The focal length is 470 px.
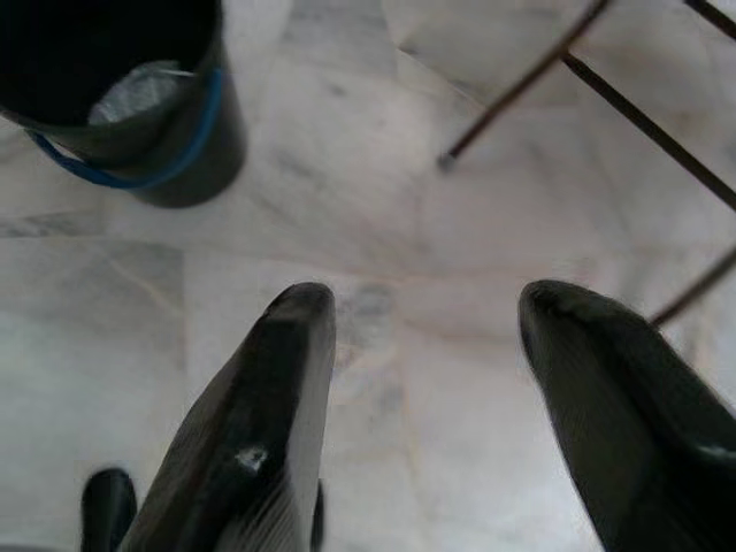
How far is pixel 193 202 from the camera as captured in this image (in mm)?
768

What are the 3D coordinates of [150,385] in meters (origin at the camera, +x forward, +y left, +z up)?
(0.678, 0.307, -0.166)

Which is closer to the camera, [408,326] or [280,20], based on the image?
[408,326]

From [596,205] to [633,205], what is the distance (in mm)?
68

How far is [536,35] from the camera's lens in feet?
2.904

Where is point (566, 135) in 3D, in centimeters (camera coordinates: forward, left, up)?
(85.2, -37.5, 25.0)

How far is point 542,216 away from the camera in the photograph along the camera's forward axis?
82.7 centimetres

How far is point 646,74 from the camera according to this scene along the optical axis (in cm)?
88.1

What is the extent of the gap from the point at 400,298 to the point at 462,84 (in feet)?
1.415

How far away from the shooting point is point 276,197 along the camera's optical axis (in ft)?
2.588

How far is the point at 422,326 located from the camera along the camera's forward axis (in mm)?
709

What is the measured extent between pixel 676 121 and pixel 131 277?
3.325 feet

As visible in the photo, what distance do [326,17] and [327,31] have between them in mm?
32

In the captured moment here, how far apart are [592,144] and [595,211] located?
12.6 cm

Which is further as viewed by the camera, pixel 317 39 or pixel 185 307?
pixel 317 39

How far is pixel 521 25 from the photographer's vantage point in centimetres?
88.9

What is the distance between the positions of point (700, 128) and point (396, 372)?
754mm

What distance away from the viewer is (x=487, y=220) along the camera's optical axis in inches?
31.99

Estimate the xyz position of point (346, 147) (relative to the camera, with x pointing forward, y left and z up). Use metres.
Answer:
(0.827, 0.028, 0.219)

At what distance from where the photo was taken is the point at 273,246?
75.6 centimetres

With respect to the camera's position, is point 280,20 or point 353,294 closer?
point 353,294
